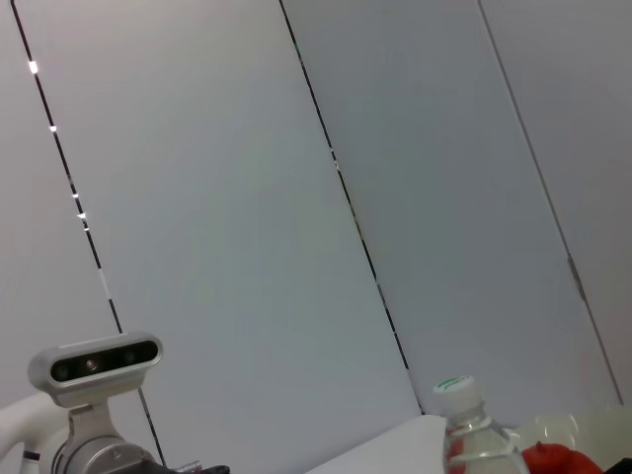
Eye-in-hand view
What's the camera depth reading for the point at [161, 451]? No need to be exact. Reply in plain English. Roughly 86 centimeters from the viewpoint.
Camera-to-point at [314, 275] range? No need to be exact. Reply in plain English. Close to 96 centimeters.
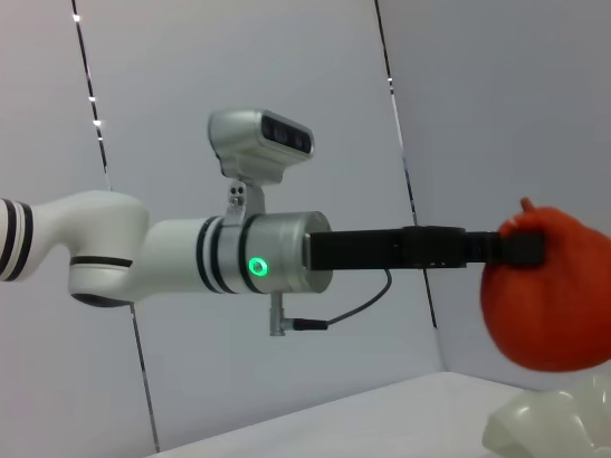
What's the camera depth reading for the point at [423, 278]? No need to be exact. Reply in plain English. Roughly 96 centimeters from the viewpoint.
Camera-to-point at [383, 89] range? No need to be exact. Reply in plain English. Close to 95 centimeters.
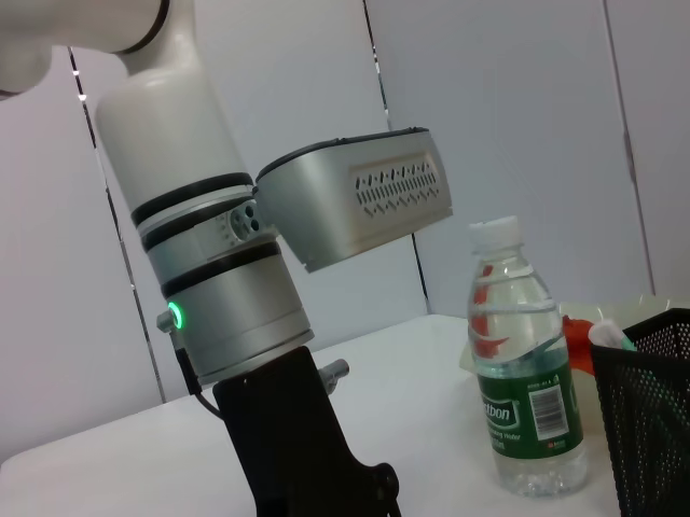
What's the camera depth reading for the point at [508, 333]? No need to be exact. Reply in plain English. Roughly 41 centimeters from the viewpoint.
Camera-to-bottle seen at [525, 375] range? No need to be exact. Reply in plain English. Close to 41 centimeters.
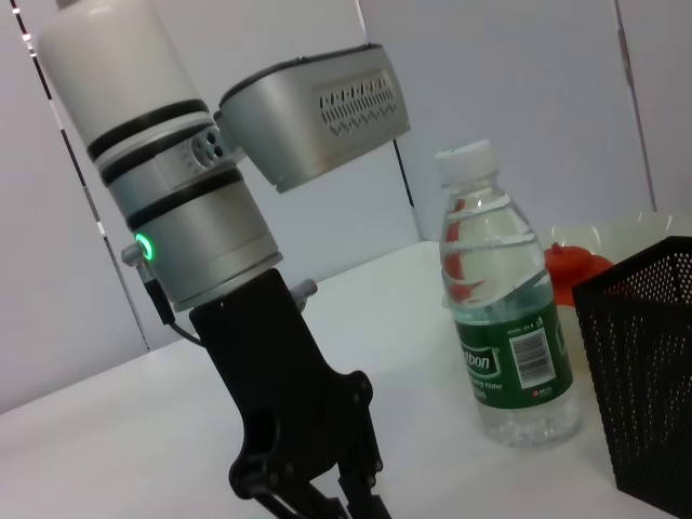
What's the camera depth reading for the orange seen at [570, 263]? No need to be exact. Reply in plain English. Roughly 48 centimeters from the viewpoint.
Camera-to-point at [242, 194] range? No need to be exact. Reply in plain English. Close to 28 centimeters.
